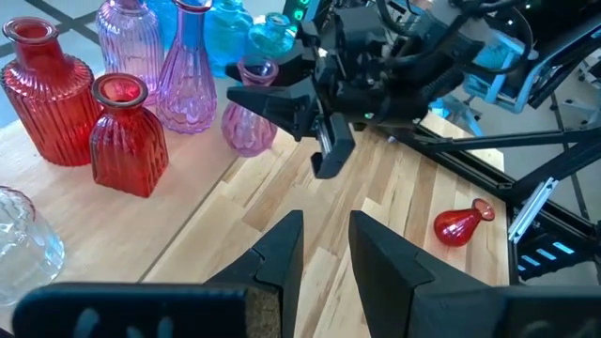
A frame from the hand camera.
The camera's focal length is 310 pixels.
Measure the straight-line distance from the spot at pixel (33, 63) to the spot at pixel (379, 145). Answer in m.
The distance is about 0.593 m.
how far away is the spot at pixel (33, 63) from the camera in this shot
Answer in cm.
That's 21.9 cm.
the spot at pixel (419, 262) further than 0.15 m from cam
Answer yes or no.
no
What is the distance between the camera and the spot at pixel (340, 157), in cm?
Roughly 25.1 cm.
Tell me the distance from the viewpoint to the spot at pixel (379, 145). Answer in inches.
Close to 26.9 in.
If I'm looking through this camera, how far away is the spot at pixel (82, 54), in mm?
I'd estimate 1639 mm.
